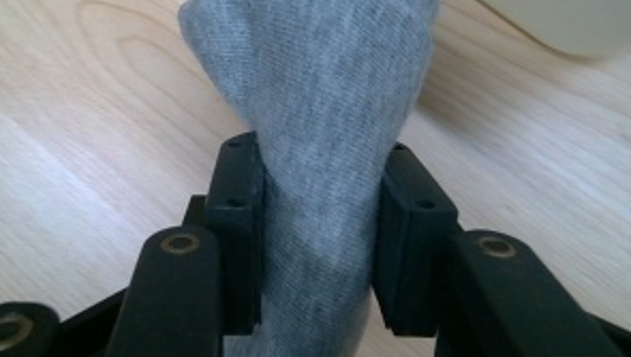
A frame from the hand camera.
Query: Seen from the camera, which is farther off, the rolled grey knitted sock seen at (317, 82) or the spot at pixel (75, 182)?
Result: The spot at pixel (75, 182).
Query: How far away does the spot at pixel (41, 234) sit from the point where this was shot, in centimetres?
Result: Roughly 15.3 cm.
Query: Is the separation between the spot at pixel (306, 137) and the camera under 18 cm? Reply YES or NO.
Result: YES.
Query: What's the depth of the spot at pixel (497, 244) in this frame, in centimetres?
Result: Roughly 7.4 cm.
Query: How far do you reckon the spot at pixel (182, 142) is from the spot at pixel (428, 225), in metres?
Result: Roughly 0.101 m.
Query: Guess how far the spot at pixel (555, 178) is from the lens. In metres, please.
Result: Roughly 0.153 m.
